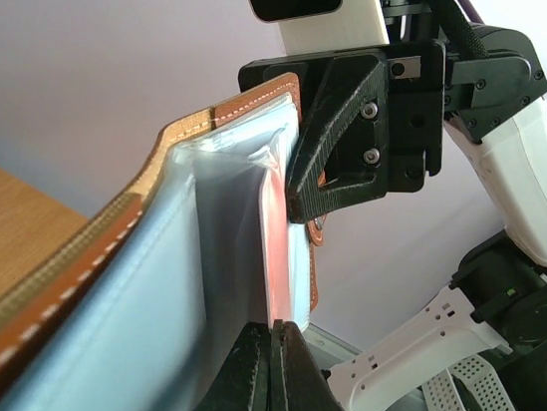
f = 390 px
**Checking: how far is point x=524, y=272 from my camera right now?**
37.7 centimetres

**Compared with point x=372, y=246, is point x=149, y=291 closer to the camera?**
Yes

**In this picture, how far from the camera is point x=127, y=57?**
60.4 centimetres

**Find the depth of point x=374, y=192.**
17.8 centimetres

